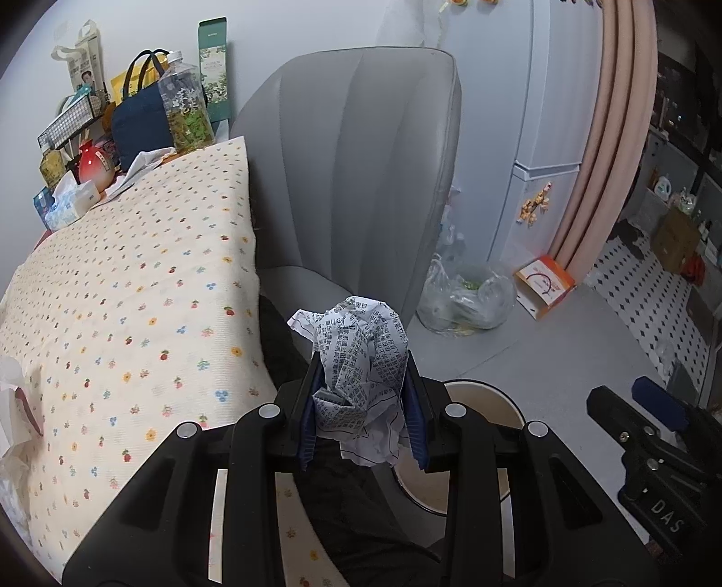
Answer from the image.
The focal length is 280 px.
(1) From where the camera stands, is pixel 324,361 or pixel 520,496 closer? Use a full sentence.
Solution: In this photo, of pixel 324,361 and pixel 520,496, the one closer to the camera is pixel 520,496.
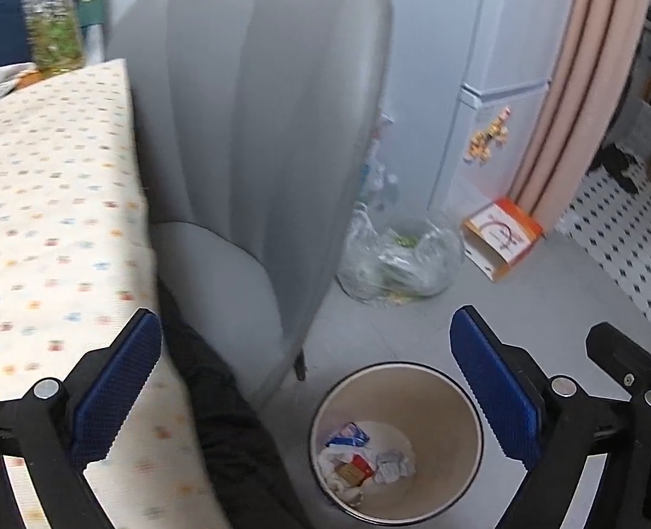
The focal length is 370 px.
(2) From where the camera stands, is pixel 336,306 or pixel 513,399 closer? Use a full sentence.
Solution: In this photo, of pixel 336,306 and pixel 513,399, the one closer to the camera is pixel 513,399.
